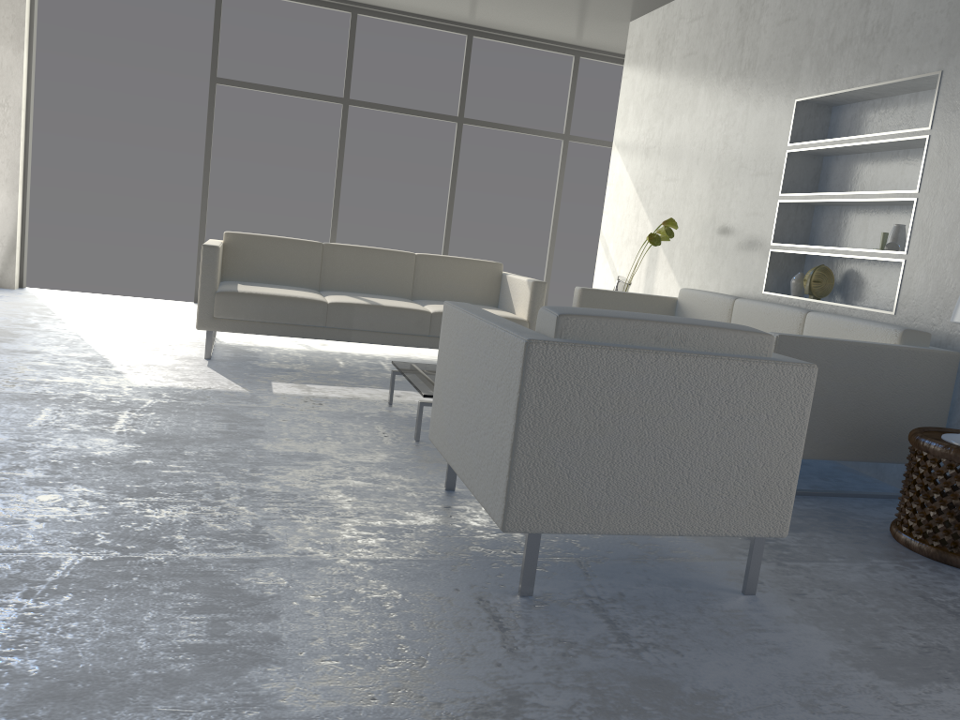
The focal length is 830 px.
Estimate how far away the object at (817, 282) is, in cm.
410.0
